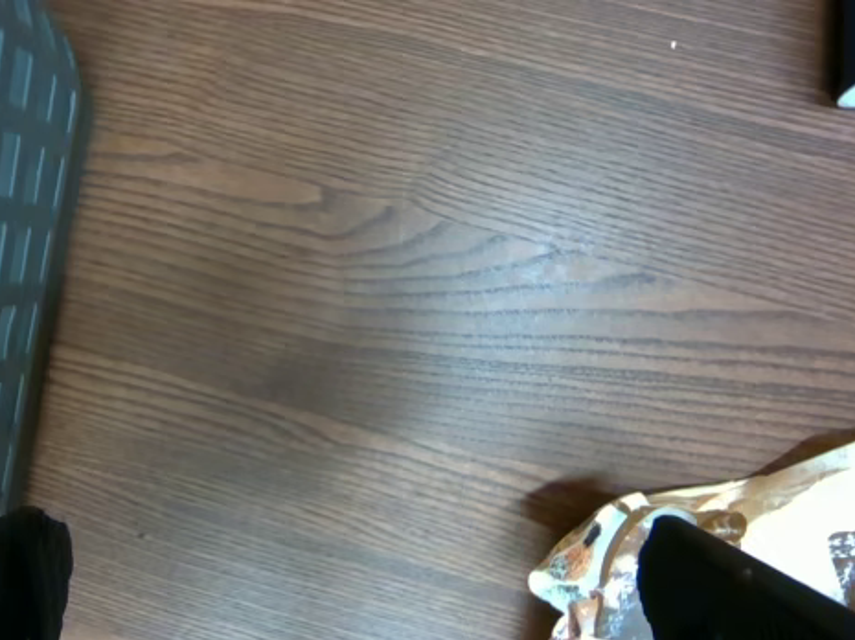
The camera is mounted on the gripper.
**What advance is still needed to bring the fingertips level with the packet? Use a full sentence.**
The fingertips would come level with the packet after a forward move of 16.8 cm.

**Camera view: the packet left or right of the gripper? Use a full sentence.**
From the hand's current position, the packet is to the right.

